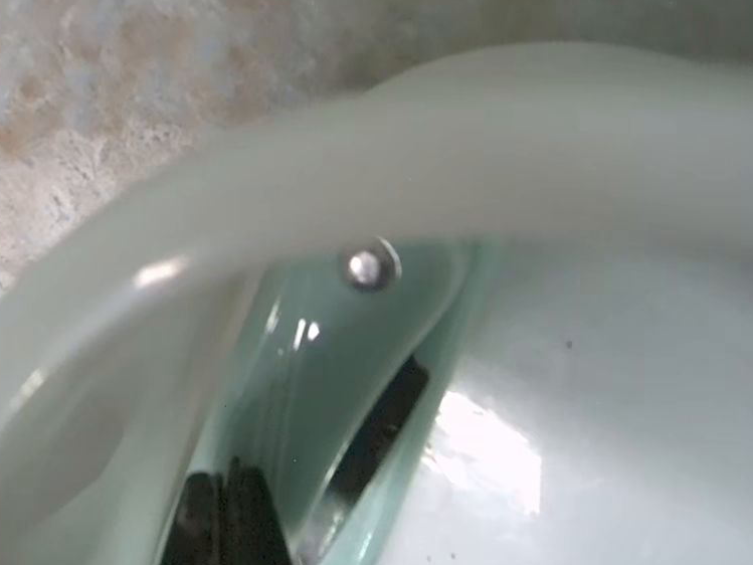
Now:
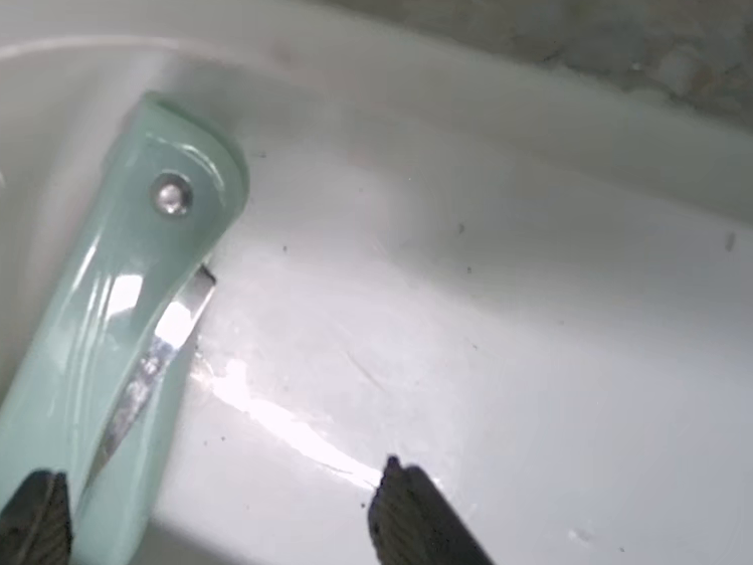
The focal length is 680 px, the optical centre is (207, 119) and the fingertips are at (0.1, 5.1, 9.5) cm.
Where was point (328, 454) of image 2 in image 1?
out of view
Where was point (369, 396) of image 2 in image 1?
[670, 545]
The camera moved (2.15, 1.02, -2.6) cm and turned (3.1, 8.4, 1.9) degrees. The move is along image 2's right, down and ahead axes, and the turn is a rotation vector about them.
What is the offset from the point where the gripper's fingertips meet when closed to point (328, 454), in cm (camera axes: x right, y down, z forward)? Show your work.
In image 1: out of view, so can't triangulate
Depth by eye ≈ 13.1 cm
Right of the camera ≈ 2.3 cm
Down from the camera ≈ 6.0 cm
From the fingertips = (right, down, depth) - fingertips = (2.3, 6.0, 13.1) - (0.1, 5.1, 9.5) = (2.2, 0.9, 3.6) cm
Between the fingers? no
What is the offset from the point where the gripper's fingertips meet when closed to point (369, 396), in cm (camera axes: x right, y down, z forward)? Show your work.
In image 1: (670, 545)
Lens distortion: small
Without the rotation = (670, 545) rotated by (-3.1, -8.4, -1.9) degrees = (562, 545)
Disparity in x = 562 - 369 = 193 px
Pixels from centre = 562 - 207 = 355 px
Depth = (focal length · move right - pixels from centre · move ahead) / disparity = (680 · 2.15 - 355 · (-2.6)) / 193 = (1462 - (-923)) / 193 = 2385 / 193 = 12.4 cm
Right of the camera ≈ 2.9 cm
Down from the camera ≈ 4.7 cm
From the fingertips = (right, down, depth) - fingertips = (2.9, 4.7, 12.4) - (0.1, 5.1, 9.5) = (2.8, -0.4, 2.9) cm
Between the fingers? no
